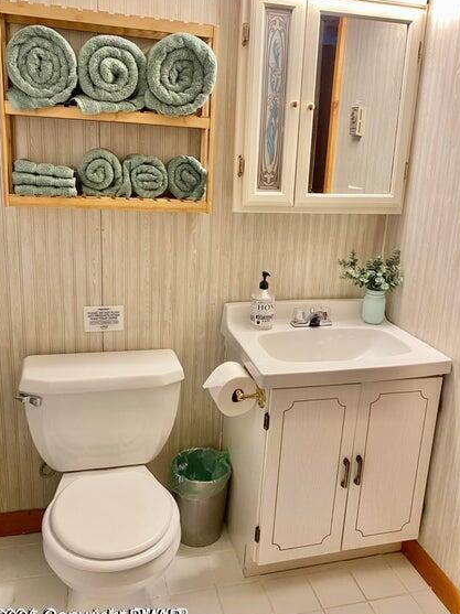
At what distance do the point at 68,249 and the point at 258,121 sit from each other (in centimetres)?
77

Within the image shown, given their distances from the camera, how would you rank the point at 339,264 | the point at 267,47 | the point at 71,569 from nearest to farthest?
1. the point at 71,569
2. the point at 267,47
3. the point at 339,264

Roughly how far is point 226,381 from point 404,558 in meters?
1.03

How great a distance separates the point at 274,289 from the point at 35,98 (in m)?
1.05

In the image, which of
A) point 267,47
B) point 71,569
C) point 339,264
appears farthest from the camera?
point 339,264

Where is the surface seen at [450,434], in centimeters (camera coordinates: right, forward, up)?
(73, 187, -42)

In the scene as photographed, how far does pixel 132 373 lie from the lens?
1877 mm

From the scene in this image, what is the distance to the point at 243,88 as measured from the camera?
183 centimetres

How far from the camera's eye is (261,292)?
203 cm

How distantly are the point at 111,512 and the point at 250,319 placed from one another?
0.80m

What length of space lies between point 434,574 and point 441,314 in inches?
35.7

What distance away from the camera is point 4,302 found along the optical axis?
1916 millimetres

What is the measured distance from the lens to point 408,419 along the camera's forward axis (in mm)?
1880

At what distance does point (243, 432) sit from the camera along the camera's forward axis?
1.99 meters

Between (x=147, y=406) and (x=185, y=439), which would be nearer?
(x=147, y=406)

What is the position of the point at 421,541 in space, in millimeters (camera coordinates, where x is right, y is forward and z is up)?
(688, 2034, -842)

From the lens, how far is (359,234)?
7.15 feet

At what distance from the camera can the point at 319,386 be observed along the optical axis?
5.69 feet

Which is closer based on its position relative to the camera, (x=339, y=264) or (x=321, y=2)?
(x=321, y=2)

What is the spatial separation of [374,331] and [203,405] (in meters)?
0.71

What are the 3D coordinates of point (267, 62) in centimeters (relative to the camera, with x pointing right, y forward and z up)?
(12, 182, 79)

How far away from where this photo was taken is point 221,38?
186cm
